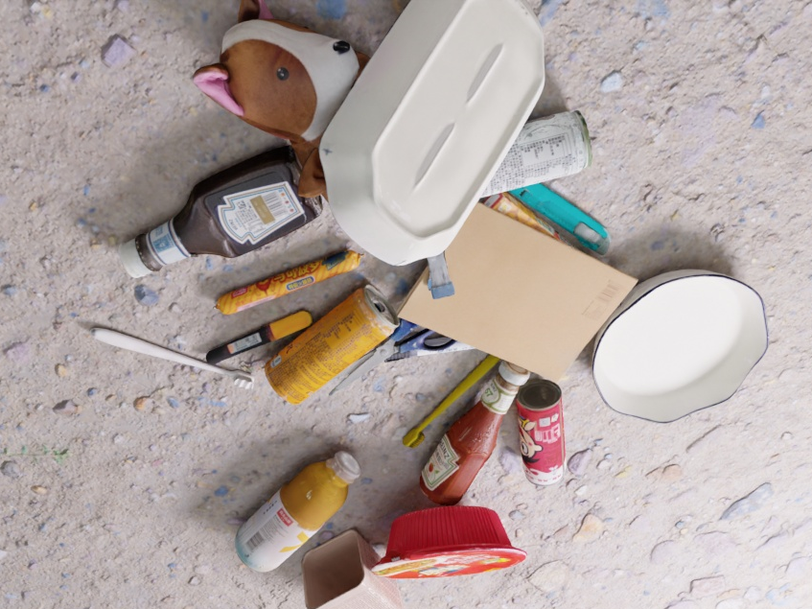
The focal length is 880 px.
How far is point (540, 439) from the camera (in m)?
1.026
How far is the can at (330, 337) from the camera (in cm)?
92.6
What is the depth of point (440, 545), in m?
1.062
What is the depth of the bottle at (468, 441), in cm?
103.2
